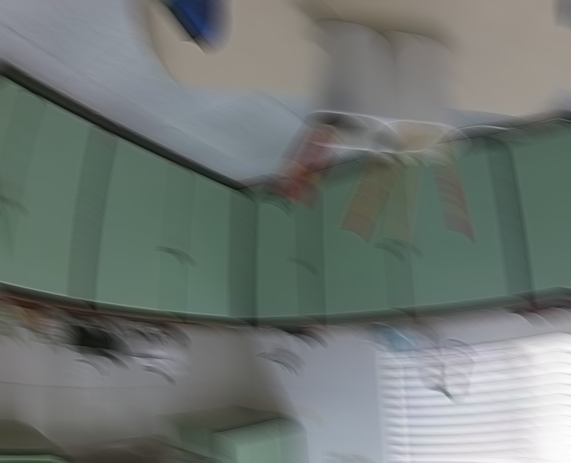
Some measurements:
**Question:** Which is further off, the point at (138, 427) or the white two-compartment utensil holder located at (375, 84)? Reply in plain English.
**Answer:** Of the point at (138, 427) and the white two-compartment utensil holder located at (375, 84), the one sitting further away is the point at (138, 427).

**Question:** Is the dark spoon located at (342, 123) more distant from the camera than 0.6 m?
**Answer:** no

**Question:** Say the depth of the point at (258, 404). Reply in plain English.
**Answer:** The distance from the camera to the point at (258, 404) comes out to 2.79 m.

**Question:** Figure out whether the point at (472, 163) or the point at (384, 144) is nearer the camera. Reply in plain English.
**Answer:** Between the point at (384, 144) and the point at (472, 163), the one more in the foreground is the point at (384, 144).

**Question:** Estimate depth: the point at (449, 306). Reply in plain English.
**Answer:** The z-distance from the camera to the point at (449, 306) is 1.62 m.

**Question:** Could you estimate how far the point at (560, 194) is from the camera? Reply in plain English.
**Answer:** In camera coordinates, the point at (560, 194) has a depth of 1.44 m.

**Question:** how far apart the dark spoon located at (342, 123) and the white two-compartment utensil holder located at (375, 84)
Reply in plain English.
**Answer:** Measured point to point, the dark spoon located at (342, 123) and the white two-compartment utensil holder located at (375, 84) are 0.06 m apart.

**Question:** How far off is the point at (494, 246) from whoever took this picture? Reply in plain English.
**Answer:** In camera coordinates, the point at (494, 246) has a depth of 1.57 m.

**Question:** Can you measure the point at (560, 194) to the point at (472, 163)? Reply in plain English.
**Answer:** The point at (560, 194) and the point at (472, 163) are 0.41 m apart.

